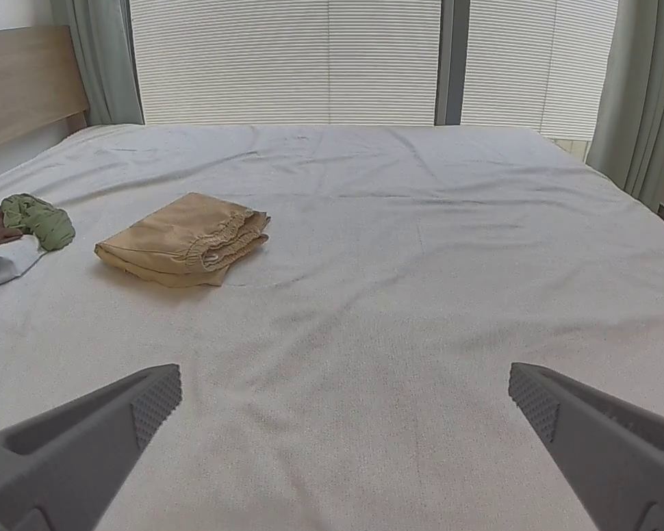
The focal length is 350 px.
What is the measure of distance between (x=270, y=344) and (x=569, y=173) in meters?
0.952

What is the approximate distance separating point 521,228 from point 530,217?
0.063 meters

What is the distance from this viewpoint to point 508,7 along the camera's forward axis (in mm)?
1054

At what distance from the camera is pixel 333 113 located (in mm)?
1438

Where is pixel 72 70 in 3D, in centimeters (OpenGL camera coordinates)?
(-114.5, 78.5, -117.5)

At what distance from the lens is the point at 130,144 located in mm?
1118

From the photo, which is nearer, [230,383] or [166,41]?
[230,383]

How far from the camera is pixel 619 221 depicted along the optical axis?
65.8 centimetres

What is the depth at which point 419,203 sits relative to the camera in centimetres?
73.8

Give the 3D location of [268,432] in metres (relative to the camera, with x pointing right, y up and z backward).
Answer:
(-0.063, -0.168, -0.347)

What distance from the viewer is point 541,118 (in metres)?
1.297

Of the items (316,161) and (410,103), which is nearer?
(316,161)

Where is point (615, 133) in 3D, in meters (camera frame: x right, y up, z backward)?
(1.208, 0.503, -1.173)

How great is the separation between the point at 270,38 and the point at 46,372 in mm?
1403

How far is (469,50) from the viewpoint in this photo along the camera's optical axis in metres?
1.177

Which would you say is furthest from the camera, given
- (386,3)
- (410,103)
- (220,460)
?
(410,103)

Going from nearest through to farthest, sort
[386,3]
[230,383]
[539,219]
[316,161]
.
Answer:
[230,383] < [539,219] < [316,161] < [386,3]

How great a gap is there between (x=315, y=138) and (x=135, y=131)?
771 mm

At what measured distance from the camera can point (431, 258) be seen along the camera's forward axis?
1.898 feet

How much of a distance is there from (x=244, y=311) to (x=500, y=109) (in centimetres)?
135.6

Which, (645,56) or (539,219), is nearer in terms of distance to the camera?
(539,219)

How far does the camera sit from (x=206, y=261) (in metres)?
0.520

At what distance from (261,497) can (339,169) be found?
767 millimetres
